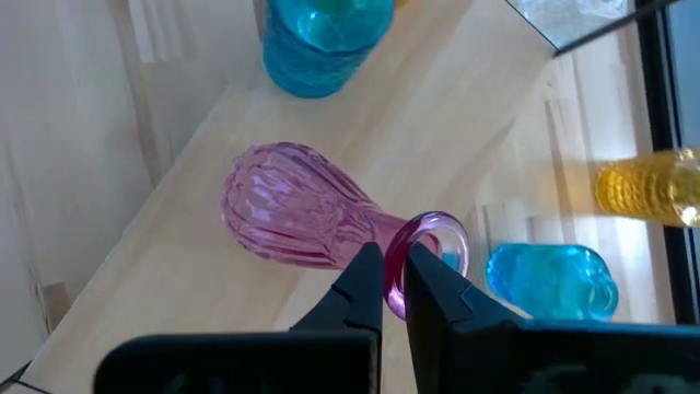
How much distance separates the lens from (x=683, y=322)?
407 millimetres

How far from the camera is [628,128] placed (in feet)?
1.277

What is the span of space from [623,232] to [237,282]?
403 millimetres

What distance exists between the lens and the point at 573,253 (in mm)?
275

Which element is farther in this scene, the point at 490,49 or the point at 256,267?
the point at 490,49

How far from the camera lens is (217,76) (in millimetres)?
272

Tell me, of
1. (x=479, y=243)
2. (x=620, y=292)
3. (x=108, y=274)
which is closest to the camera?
(x=108, y=274)

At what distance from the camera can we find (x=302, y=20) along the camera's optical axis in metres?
0.159

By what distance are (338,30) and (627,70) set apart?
1.265 feet

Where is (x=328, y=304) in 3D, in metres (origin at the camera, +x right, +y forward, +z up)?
(-0.005, 0.067, -0.020)

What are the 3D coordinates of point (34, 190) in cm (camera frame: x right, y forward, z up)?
(-22.0, 24.1, 0.5)

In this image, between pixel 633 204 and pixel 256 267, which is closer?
pixel 256 267

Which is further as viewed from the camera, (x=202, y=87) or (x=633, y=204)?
(x=633, y=204)

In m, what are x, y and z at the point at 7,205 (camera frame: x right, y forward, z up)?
(-0.234, 0.237, -0.005)

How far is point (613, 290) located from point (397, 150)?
0.626 ft

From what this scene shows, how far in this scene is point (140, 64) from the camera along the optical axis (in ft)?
0.846

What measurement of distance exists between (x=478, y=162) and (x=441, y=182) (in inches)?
1.45

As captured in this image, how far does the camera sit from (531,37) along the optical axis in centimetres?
29.9

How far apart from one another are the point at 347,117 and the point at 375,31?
0.294ft

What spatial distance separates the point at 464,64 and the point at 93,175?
0.944ft

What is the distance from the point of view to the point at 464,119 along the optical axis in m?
0.282

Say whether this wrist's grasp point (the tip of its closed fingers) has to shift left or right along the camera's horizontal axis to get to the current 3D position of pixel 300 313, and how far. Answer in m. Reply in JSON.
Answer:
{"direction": "left", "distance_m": 0.050}

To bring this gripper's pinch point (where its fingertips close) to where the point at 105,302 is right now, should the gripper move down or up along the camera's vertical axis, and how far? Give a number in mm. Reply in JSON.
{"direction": "down", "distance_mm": 45}

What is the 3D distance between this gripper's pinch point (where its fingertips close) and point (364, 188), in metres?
0.153

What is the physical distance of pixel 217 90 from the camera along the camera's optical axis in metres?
0.272

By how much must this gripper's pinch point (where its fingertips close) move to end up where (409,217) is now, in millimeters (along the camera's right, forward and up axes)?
(29, 161, 4)

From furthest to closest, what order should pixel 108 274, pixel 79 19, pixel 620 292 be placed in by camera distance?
1. pixel 620 292
2. pixel 79 19
3. pixel 108 274
